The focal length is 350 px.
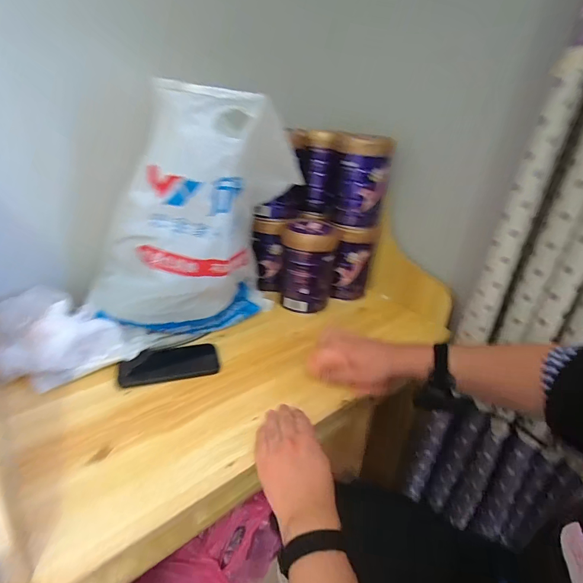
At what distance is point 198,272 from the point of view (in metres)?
0.588

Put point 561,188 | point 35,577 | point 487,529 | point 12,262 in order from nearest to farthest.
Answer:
point 35,577 < point 561,188 < point 12,262 < point 487,529

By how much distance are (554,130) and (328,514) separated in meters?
0.578

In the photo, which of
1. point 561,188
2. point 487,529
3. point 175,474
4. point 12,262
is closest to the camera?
point 175,474

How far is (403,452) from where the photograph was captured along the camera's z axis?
0.959 m

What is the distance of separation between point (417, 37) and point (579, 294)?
0.423 metres

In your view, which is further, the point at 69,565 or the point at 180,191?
the point at 180,191

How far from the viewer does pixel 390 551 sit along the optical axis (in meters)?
0.592

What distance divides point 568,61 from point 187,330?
2.388 ft

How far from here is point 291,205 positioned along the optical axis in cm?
85.9

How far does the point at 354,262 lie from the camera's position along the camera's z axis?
85.3cm

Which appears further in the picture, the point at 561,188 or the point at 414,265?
the point at 414,265

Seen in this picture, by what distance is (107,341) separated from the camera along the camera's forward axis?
59.8cm

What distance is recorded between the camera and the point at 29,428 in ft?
1.595

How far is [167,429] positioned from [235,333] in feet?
0.832

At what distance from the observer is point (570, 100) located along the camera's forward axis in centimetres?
45.9

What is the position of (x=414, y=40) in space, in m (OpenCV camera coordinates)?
(0.132, -0.270, 0.375)

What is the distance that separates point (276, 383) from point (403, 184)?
472 mm

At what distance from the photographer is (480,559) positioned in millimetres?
556

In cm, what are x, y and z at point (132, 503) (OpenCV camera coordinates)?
(-18.7, 24.9, 41.0)

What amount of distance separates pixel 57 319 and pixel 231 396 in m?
0.306

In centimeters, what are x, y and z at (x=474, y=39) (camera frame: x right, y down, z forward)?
(22.0, -30.2, 41.9)

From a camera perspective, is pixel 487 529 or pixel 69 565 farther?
pixel 487 529
